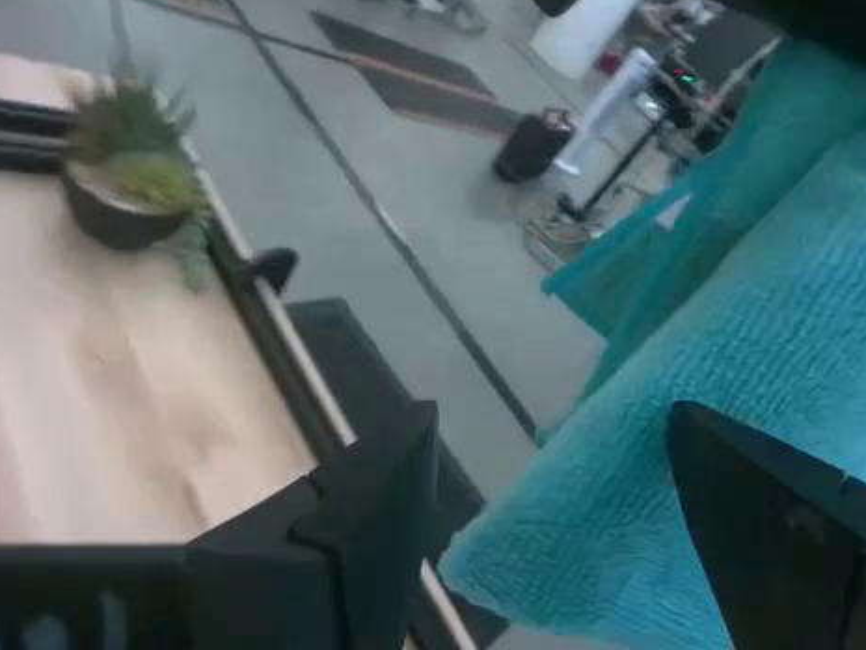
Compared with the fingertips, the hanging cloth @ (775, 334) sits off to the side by 4 centimetres right.
